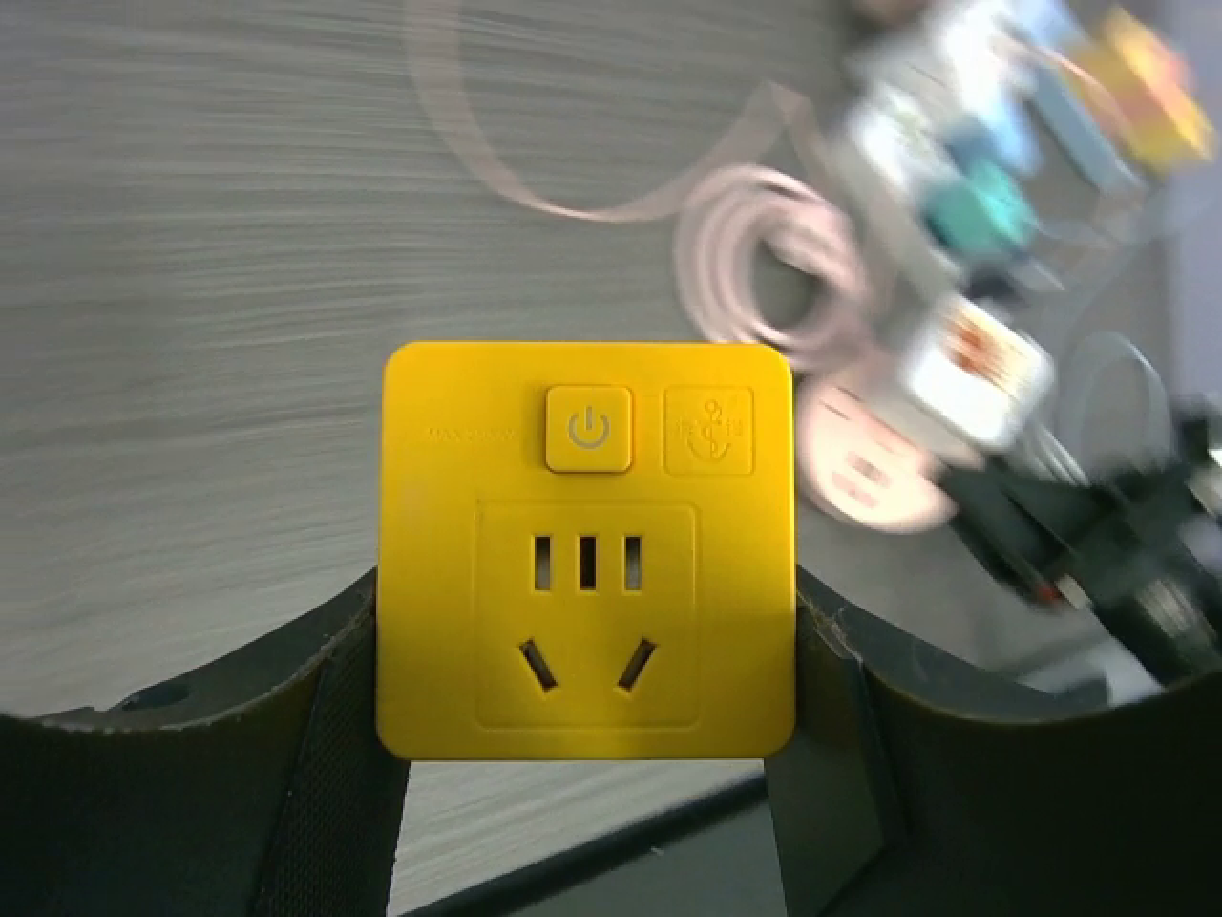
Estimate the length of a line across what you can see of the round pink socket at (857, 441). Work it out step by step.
Real span: about 9.1 cm
Edge pixels: (833, 375), (891, 531)
Span in pixels = sqrt((891 - 833)^2 + (531 - 375)^2) = 166 px
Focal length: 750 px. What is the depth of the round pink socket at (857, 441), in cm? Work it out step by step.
Depth = focal length * real span / span in pixels = 750 * 9.1 / 166 = 41.1 cm
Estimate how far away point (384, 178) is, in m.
0.323
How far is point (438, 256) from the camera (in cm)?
33.5
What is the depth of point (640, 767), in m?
0.393
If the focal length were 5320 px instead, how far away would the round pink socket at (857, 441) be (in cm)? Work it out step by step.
Depth = focal length * real span / span in pixels = 5320 * 9.1 / 166 = 291.6 cm
